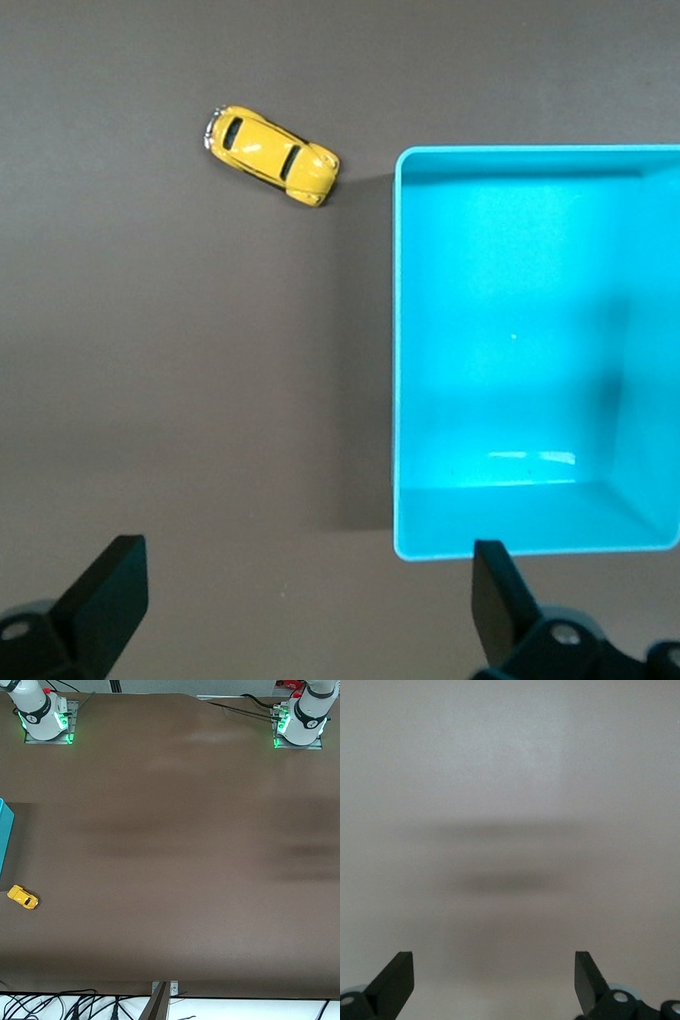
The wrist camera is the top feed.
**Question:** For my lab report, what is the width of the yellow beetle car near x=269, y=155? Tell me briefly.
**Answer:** Somewhere near 4.3 cm.

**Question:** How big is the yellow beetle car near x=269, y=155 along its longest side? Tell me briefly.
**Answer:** I'd put the yellow beetle car near x=269, y=155 at 11.2 cm.

